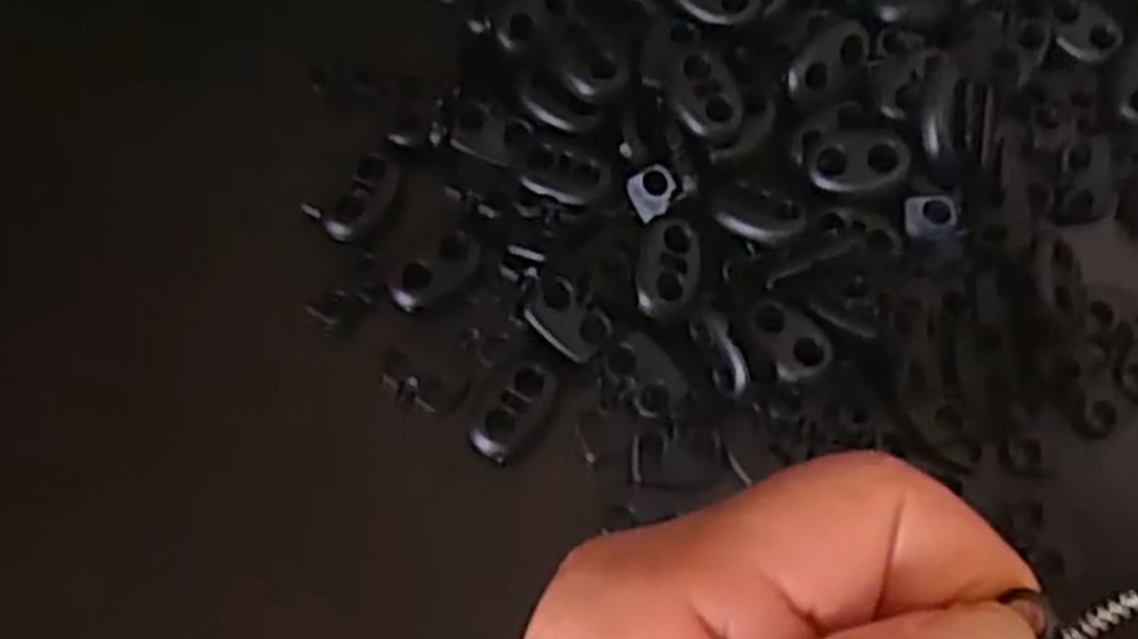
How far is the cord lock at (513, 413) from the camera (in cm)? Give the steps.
Endpoints: (541, 364), (490, 460)
True span ≈ 2.2 cm
Apparent span = √((541 - 490)² + (460 - 364)²) = 109 px
Focal length ≈ 1120 px
Distance = focal length · true span / apparent span = 1120 · 2.2 / 109 = 22.6 cm
